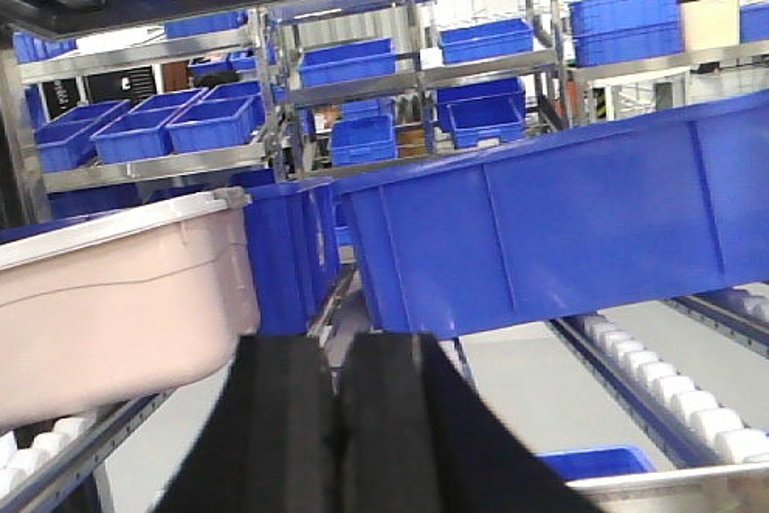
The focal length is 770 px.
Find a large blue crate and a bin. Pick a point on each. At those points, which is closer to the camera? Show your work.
Large blue crate: pixel (575, 217), depth ~ 68.8 cm
Bin: pixel (64, 302), depth ~ 60.0 cm
Comparison: 60.0 < 68.8
Answer: bin
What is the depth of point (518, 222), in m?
0.695
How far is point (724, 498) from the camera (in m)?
0.319
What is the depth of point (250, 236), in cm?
79.3
